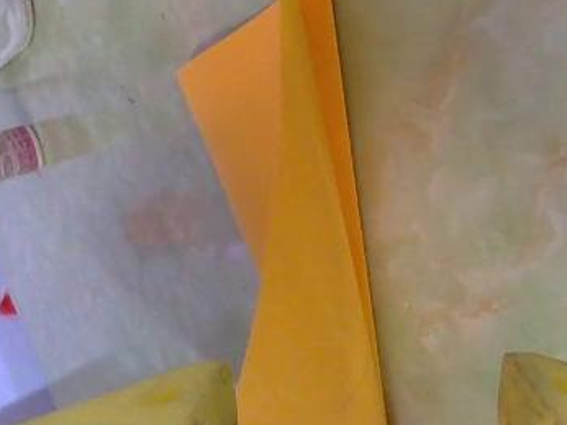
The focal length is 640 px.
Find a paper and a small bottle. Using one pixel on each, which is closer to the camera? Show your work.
Paper: at (264, 89), depth: about 18.3 cm
Small bottle: at (20, 150), depth: about 37.8 cm
Comparison: 18.3 < 37.8
Answer: paper
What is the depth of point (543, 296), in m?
0.130
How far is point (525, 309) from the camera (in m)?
0.134
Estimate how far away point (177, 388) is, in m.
0.082
